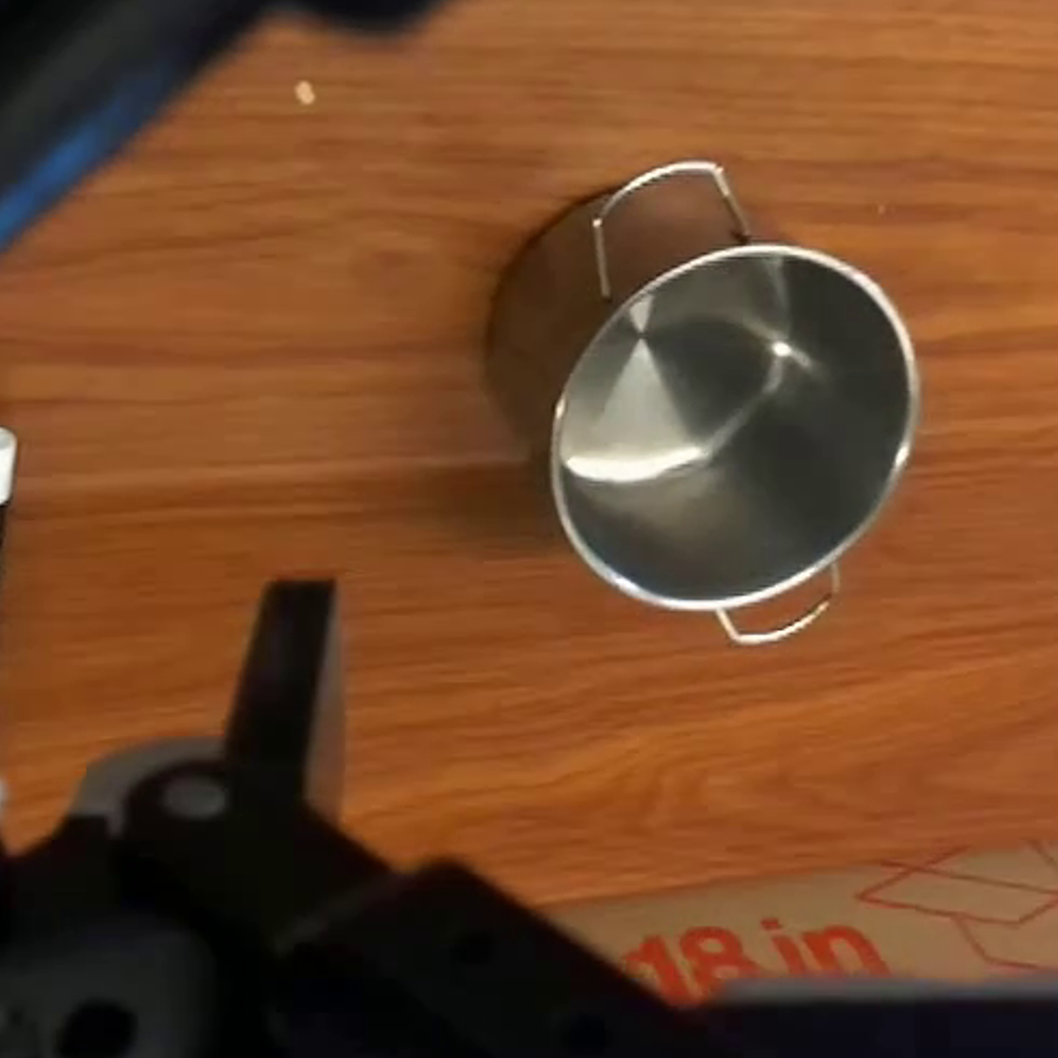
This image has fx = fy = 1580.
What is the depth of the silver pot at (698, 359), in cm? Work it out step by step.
Real size: about 11.4 cm
Edge pixels: (515, 264), (866, 526)
Size in pixels = sqrt((866 - 515)^2 + (526 - 264)^2) = 438 px
Distance = focal length * real size / size in pixels = 1580 * 11.4 / 438 = 41.1 cm
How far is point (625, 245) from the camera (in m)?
0.378
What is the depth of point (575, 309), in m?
0.375
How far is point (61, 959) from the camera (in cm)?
11.0
